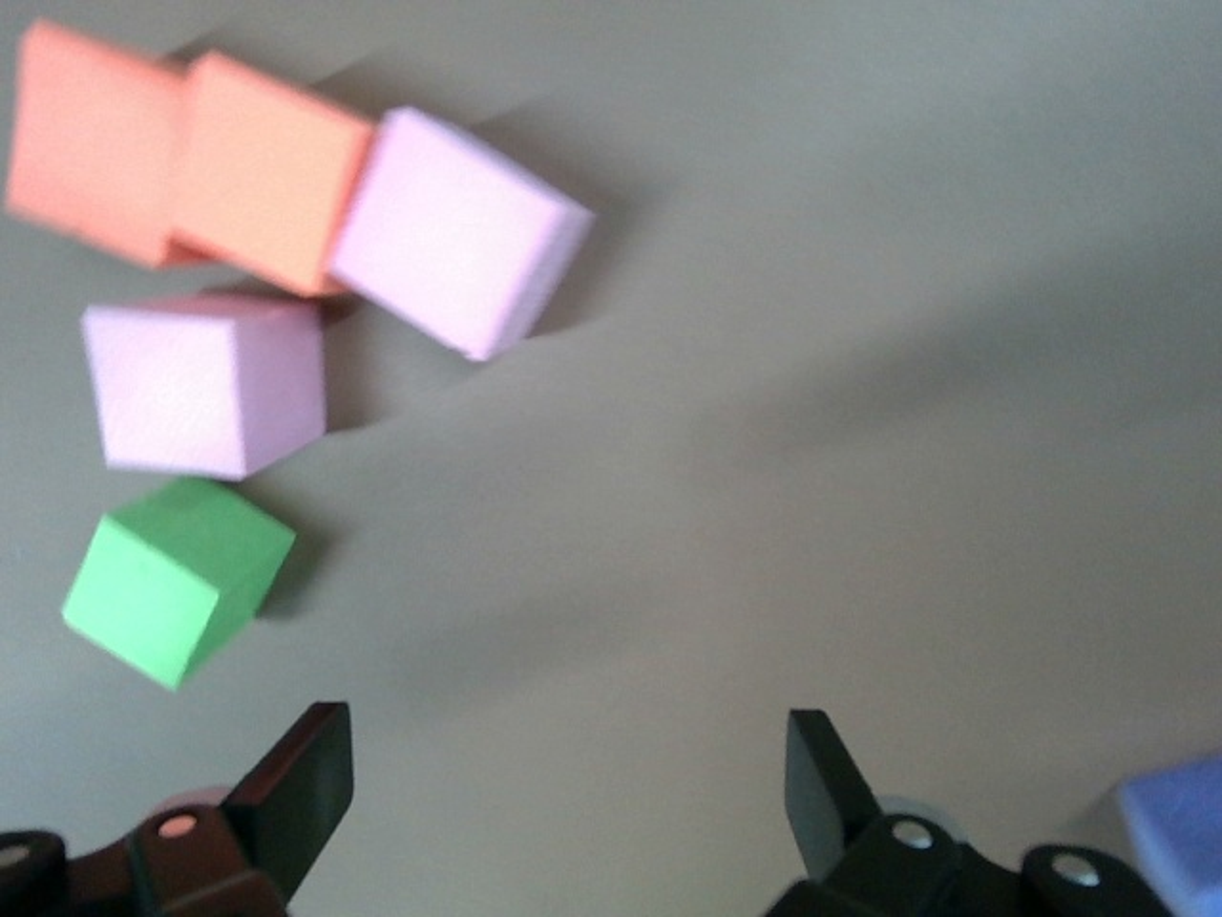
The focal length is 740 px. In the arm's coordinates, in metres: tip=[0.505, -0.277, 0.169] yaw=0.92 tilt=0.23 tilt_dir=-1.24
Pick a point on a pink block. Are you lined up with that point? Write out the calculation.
Pink block: at (205, 381)
Where the gripper would land: (644, 495)
Error right in the image ~ -0.158 m
Error up in the image ~ 0.062 m
Image right, in the arm's axes = (cos(yaw), sin(yaw)) = (cos(0.92), sin(0.92)) = (0.606, 0.796)
Image up, in the arm's axes = (-sin(yaw), cos(yaw)) = (-0.796, 0.606)
Move = error right * image right + error up * image up = -0.158 * (0.606, 0.796) + 0.062 * (-0.796, 0.606) = (-0.145, -0.088) m
Goal = tip + move = (0.505, -0.277) + (-0.145, -0.088) = (0.360, -0.365) m
Distance to move = sqrt((-0.145)**2 + (-0.088)**2) = 0.170 m
Lined up (within 0.02 m)? 0.170 >= 0.02, so no
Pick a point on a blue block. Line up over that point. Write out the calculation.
Blue block: at (1173, 807)
Where the gripper would land: (644, 495)
Error right in the image ~ 0.237 m
Error up in the image ~ -0.138 m
Image right, in the arm's axes = (cos(yaw), sin(yaw)) = (cos(0.92), sin(0.92)) = (0.606, 0.796)
Image up, in the arm's axes = (-sin(yaw), cos(yaw)) = (-0.796, 0.606)
Move = error right * image right + error up * image up = 0.237 * (0.606, 0.796) + (-0.138) * (-0.796, 0.606) = (0.253, 0.105) m
Goal = tip + move = (0.505, -0.277) + (0.253, 0.105) = (0.758, -0.172) m
Distance to move = sqrt(0.253**2 + 0.105**2) = 0.274 m
Lined up before the move (within 0.02 m)? 0.274 >= 0.02, so no
